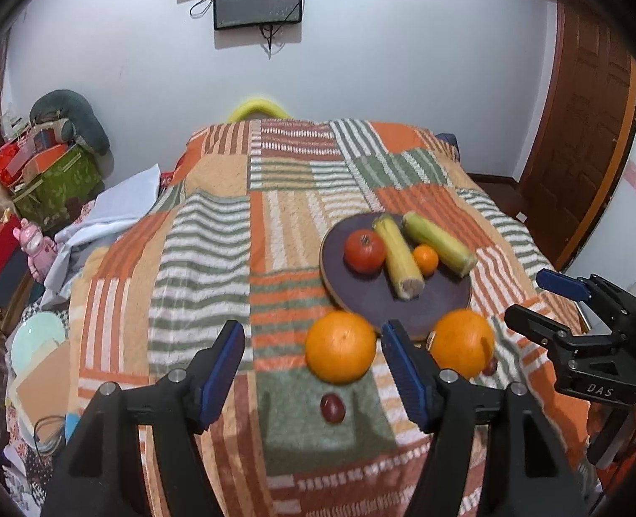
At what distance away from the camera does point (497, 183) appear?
174.8cm

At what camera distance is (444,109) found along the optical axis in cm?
127.3

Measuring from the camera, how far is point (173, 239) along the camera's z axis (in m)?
0.294

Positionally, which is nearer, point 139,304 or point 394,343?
point 394,343

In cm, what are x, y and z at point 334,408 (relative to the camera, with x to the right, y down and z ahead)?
(1.4, 12.2, 18.6)

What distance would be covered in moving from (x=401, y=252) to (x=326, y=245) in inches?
3.46

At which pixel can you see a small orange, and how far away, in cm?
(425, 259), 29.0 cm

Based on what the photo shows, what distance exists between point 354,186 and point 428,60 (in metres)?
1.256

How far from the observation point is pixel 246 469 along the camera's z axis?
0.143 meters

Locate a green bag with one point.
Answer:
[58,185]

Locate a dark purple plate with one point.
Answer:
(439, 302)

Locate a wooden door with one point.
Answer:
(586, 126)

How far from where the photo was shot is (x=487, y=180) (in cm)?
172.5

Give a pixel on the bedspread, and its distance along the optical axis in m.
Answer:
[213, 247], 0.312 m

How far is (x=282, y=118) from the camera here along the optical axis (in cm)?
117.9

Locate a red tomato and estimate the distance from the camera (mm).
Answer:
(364, 250), 274 mm

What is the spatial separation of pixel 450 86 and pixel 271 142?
136.6 cm

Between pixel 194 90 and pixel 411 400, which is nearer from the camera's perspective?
pixel 411 400

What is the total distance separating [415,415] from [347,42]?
1.424 metres

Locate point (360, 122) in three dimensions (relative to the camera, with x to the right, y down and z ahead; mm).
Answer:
(112, -355, 603)

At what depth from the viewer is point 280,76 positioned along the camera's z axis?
3.383ft

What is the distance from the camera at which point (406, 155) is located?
524 mm

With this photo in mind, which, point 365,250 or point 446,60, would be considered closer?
point 365,250
